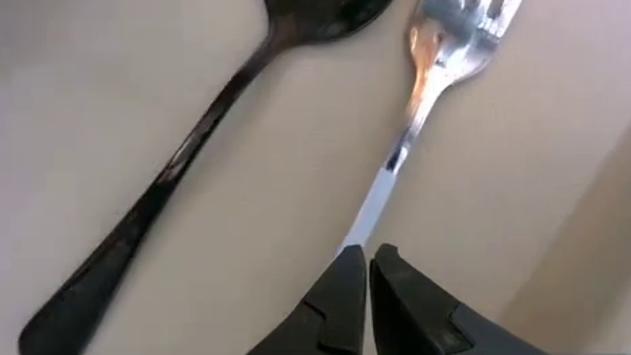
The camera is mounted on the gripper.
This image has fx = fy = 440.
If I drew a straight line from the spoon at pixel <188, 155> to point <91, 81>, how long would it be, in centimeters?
3.6cm
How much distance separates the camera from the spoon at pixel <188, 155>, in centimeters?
12.7cm
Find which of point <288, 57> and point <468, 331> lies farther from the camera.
point <288, 57>
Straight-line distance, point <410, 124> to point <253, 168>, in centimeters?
4.5cm
